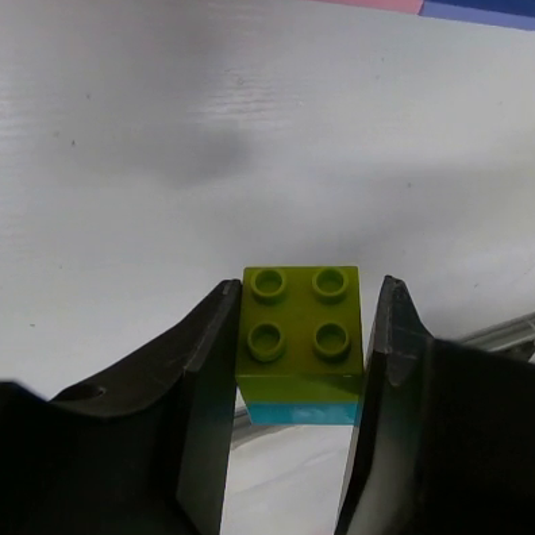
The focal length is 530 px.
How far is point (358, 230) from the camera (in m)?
0.334
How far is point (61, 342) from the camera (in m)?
0.276
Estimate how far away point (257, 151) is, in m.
0.257
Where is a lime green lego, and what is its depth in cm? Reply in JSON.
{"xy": [299, 338], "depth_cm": 13.6}
